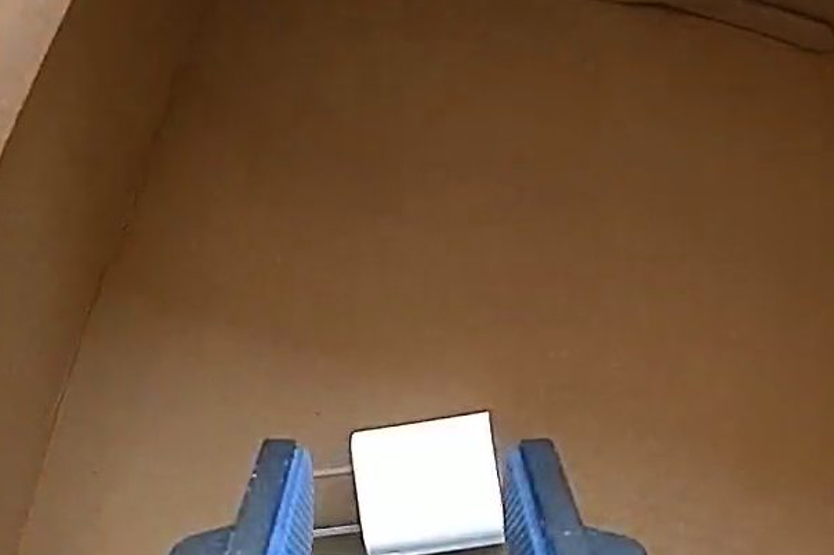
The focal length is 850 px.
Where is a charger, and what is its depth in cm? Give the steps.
Location: (428, 485)
Edges: (417, 421), (436, 554)
Apparent size = sqrt((436 - 417)^2 + (554 - 421)^2) = 134 px
True size ≈ 2.8 cm
Distance = focal length * true size / apparent size = 850 * 2.8 / 134 = 17.8 cm
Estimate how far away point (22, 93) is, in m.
0.152
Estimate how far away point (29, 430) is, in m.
0.198
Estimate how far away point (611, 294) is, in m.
0.197
